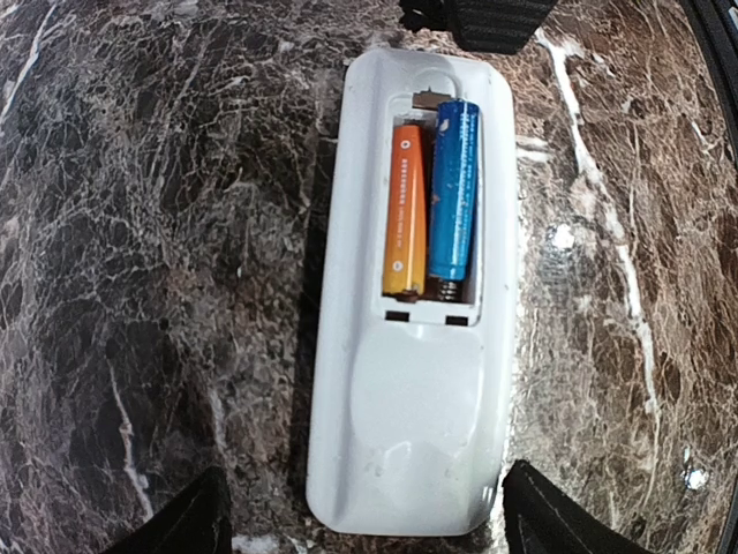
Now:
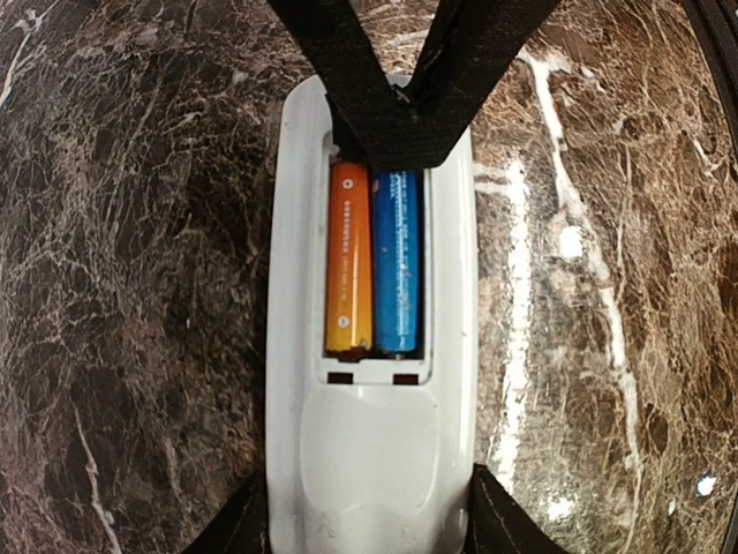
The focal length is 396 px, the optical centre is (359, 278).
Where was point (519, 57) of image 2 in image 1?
[540, 41]
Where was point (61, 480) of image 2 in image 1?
[90, 446]
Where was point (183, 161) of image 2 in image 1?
[232, 119]
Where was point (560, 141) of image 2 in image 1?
[578, 116]
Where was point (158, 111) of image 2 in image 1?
[203, 74]
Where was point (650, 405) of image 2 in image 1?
[665, 354]
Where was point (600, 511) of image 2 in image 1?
[625, 454]
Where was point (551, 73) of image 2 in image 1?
[567, 57]
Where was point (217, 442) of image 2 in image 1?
[267, 391]
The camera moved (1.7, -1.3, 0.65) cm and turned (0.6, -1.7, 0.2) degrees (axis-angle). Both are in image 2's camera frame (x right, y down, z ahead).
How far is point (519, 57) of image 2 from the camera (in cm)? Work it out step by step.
In image 1: (540, 41)
Lens distortion: too large to triangulate
Depth ≈ 11.3 cm
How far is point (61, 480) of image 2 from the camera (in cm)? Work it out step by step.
In image 1: (90, 446)
Lens distortion: too large to triangulate
Depth ≈ 9.5 cm
